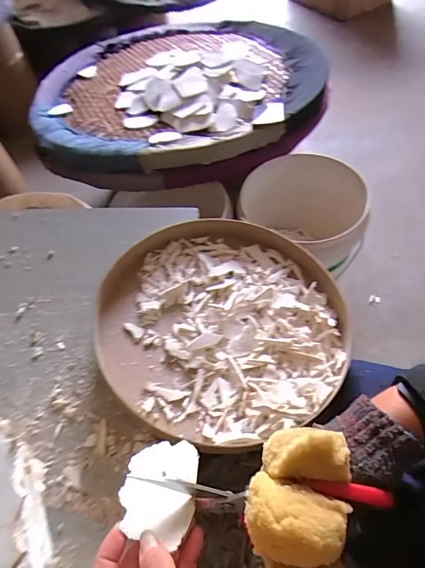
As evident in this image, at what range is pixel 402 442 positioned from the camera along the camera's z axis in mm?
249

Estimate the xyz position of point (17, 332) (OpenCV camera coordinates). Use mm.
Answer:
(-256, 63, 481)

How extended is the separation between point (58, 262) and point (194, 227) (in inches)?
8.26

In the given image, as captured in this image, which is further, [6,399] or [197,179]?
[197,179]

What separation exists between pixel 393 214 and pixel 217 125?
2.062 ft

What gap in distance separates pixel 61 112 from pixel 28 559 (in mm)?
1102

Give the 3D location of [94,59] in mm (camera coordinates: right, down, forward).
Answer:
(-420, -796, 1304)

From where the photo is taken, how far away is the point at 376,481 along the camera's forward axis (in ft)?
0.787

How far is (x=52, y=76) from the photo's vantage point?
1158 millimetres

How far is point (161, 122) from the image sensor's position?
0.956m

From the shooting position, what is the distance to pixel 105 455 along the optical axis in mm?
387

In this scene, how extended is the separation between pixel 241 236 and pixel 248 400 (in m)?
0.243

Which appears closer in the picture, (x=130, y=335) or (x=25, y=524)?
(x=25, y=524)

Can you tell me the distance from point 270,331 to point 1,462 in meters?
0.300

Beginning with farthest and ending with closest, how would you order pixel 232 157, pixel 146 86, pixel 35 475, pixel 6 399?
1. pixel 146 86
2. pixel 232 157
3. pixel 6 399
4. pixel 35 475

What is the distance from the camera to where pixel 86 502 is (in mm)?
363

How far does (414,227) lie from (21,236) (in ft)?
3.514

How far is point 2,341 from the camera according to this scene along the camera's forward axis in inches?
18.66

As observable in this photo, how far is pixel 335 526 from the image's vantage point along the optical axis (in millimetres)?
211

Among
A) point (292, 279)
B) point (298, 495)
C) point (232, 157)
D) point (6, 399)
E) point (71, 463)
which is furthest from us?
point (232, 157)

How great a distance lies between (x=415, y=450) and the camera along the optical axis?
0.247m

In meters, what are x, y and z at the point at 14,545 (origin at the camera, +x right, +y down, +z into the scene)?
(-0.149, 0.196, 0.275)

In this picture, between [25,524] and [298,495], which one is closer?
[298,495]
